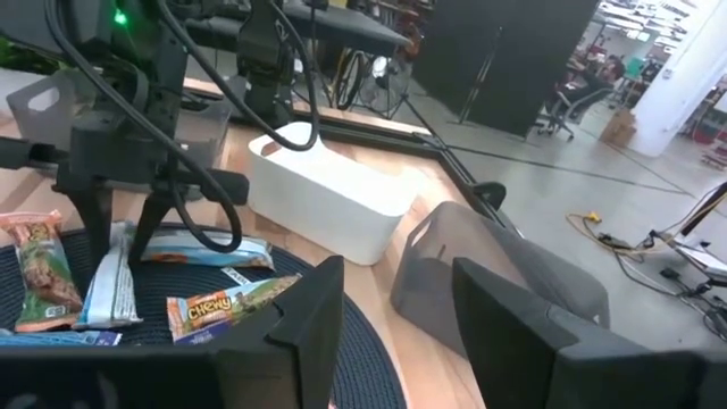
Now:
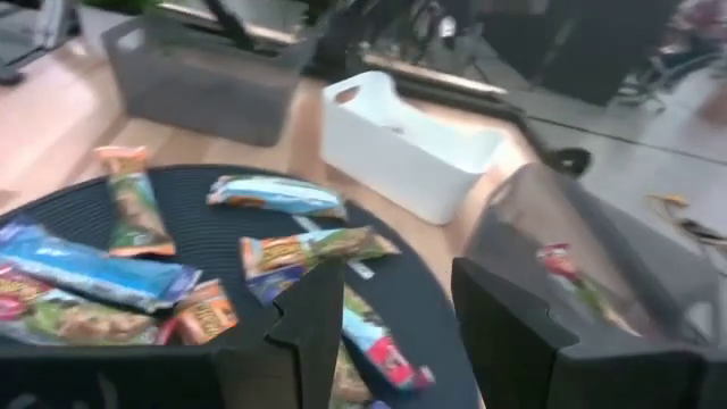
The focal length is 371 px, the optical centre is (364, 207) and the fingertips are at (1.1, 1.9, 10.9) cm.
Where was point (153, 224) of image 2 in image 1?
[68, 293]
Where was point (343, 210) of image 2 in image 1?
[269, 259]
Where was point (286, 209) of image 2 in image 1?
[210, 262]
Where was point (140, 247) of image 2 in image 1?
[52, 319]
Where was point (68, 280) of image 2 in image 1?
out of view
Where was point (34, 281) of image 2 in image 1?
out of view
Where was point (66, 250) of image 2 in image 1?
out of view
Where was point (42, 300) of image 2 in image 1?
out of view
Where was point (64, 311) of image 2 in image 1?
out of view
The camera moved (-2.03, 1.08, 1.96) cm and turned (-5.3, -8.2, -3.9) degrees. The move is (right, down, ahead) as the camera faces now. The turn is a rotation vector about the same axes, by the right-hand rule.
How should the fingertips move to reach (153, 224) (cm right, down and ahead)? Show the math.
Match in image 1: (68, 293)
Lens distortion: small, but there's too little parallax to triangulate reliably
Depth by eye ≈ 28.8 cm
Right of the camera = (x - centre x) × depth / focal length = (153 - 364) × 28.8 / 371 = -16.4 cm
Down from the camera = (y - centre y) × depth / focal length = (224 - 207) × 28.8 / 371 = 1.3 cm
Offset = (right, down, depth) - fingertips = (-16.4, 1.3, 28.8) - (1.1, 1.9, 10.9) = (-17.5, -0.6, 17.9) cm
Between the fingers? no
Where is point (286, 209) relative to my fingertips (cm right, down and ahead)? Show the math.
Match in image 1: (210, 262)
Lens distortion: small, but there's too little parallax to triangulate reliably
Depth by eye ≈ 35.2 cm
Right of the camera = (x - centre x) × depth / focal length = (286 - 364) × 35.2 / 371 = -7.4 cm
Down from the camera = (y - centre y) × depth / focal length = (209 - 207) × 35.2 / 371 = 0.2 cm
Offset = (right, down, depth) - fingertips = (-7.4, 0.2, 35.2) - (1.1, 1.9, 10.9) = (-8.5, -1.7, 24.3) cm
Between the fingers? no
